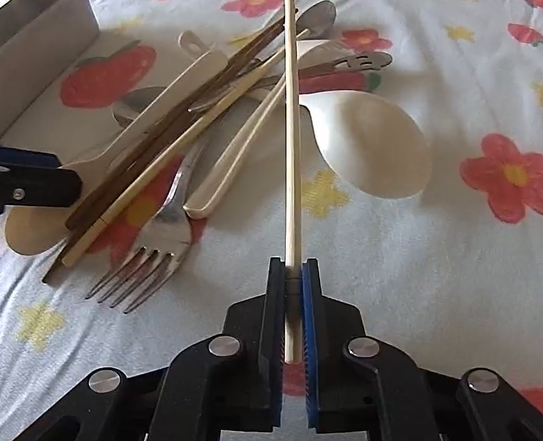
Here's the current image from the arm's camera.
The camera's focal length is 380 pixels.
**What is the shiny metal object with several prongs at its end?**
It is a metal fork.

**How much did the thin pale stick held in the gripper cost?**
I can't tell from the photo how much the stick cost.

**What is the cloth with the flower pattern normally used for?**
It is normally used to cover and protect a table.

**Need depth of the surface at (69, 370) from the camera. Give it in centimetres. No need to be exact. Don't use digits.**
Fourteen centimetres.

